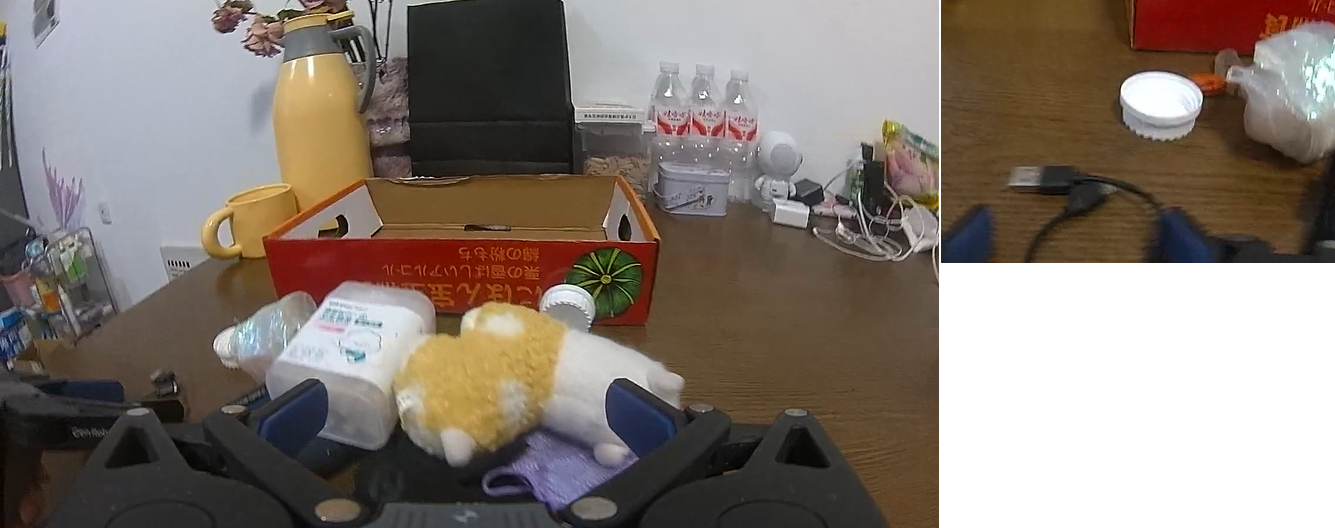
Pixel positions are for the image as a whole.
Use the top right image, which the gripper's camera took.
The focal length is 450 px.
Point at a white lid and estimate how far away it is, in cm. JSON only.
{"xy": [1160, 104], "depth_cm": 21.4}
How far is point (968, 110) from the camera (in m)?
0.238
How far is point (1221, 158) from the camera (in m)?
0.206
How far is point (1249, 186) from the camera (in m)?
0.190
